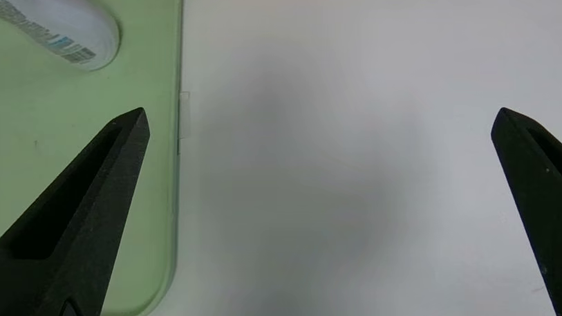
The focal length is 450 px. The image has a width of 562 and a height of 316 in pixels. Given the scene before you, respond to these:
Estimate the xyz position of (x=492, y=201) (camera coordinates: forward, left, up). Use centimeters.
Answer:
(23.1, -10.9, -2.2)

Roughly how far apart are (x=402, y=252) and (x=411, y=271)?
0.033 feet

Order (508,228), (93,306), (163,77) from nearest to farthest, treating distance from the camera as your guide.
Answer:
1. (93,306)
2. (508,228)
3. (163,77)

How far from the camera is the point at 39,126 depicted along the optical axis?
0.31 metres

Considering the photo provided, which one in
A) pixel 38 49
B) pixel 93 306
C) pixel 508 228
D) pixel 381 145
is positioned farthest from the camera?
pixel 38 49

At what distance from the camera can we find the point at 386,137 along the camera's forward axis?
0.822 feet

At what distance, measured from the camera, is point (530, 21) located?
245 mm

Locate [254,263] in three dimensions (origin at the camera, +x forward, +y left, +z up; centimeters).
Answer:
(25.3, 1.5, -5.9)

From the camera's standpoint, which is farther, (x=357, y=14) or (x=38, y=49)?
(x=38, y=49)

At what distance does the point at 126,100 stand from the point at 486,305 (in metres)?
0.24

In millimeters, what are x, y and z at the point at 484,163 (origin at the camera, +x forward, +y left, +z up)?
(235, -107, -3)

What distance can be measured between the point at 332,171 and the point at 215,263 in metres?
0.09

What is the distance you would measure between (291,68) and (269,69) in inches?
0.55

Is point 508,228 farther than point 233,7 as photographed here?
No

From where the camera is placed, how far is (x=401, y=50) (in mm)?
259

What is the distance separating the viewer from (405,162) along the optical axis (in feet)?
0.81

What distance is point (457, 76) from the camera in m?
0.25

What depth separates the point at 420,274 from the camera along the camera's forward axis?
23.2 centimetres

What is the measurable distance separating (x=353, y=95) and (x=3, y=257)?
214mm

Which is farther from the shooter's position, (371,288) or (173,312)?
(173,312)

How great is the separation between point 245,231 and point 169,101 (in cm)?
9.8

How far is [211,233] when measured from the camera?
26.3 cm

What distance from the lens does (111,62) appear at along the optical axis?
0.30 meters
